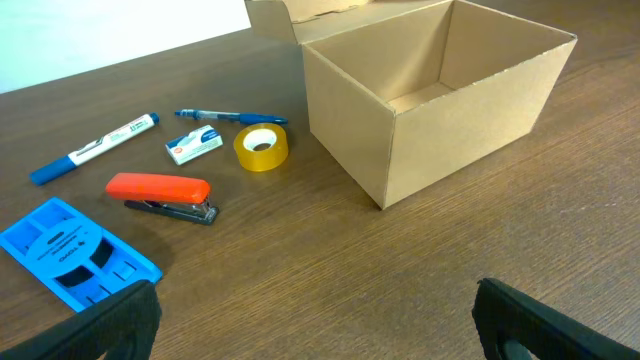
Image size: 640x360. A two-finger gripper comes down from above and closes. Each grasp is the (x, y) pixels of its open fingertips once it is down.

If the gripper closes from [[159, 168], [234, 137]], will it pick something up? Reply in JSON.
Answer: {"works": true}

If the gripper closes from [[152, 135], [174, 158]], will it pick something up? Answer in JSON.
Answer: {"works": false, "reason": "finger_hits_object"}

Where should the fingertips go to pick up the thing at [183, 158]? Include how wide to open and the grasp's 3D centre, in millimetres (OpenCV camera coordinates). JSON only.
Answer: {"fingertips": [[165, 161], [223, 135]], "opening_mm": 66, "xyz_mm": [-135, -36, 351]}

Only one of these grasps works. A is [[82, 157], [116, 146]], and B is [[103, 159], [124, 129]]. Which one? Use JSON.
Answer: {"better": "B", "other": "too_narrow"}

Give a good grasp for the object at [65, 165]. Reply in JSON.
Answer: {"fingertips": [[61, 155], [111, 162]]}

